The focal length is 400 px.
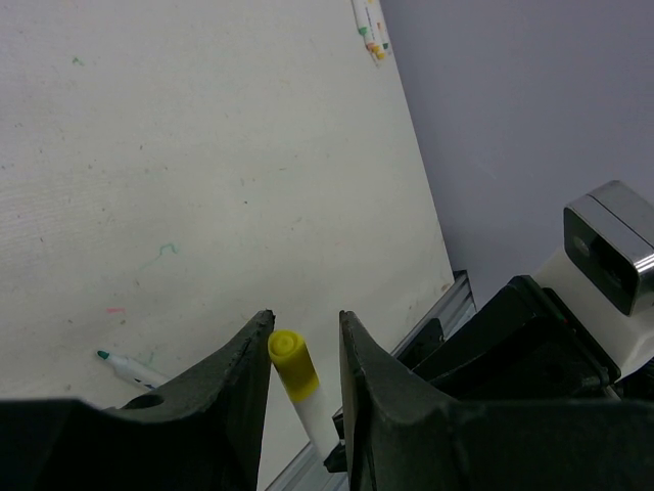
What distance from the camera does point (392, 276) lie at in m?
0.60

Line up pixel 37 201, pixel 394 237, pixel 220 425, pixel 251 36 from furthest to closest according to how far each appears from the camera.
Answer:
pixel 394 237 > pixel 251 36 > pixel 37 201 > pixel 220 425

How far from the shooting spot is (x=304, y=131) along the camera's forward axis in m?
0.48

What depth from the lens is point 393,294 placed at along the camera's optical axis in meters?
0.59

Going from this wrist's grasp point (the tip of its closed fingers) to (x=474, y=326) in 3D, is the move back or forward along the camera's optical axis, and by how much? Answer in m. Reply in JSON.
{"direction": "forward", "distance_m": 0.048}

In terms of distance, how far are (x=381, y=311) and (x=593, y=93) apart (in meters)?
0.48

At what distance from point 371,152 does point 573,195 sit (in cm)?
36.6

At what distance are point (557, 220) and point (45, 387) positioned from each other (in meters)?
0.75

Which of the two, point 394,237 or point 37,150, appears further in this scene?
point 394,237

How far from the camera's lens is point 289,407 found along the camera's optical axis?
1.275ft

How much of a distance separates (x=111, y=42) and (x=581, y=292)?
1.172 ft

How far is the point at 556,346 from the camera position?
17.0cm

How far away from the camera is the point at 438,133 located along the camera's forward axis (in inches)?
30.38

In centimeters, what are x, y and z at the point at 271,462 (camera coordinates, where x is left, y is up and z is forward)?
(5.7, -19.5, 36.0)

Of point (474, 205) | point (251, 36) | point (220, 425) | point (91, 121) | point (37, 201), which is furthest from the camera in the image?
point (474, 205)

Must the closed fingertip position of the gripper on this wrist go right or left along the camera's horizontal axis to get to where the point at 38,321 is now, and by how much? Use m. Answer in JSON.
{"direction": "left", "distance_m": 0.170}

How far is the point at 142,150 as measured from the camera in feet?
1.02

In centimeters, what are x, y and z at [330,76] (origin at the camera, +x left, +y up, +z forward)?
(0.4, 23.7, 54.6)

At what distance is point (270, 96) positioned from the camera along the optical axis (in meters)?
0.44

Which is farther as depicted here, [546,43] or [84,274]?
[546,43]

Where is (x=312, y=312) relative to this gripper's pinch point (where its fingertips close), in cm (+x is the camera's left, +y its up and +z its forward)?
(1.5, -4.6, 29.0)

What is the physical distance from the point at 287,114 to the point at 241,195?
0.13 m

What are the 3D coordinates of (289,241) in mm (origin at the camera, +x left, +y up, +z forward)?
(47, 7, 427)

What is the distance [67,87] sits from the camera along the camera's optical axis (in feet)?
0.89

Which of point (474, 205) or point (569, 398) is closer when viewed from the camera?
point (569, 398)

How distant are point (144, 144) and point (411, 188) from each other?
0.48m

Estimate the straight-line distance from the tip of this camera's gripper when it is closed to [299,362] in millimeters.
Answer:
20
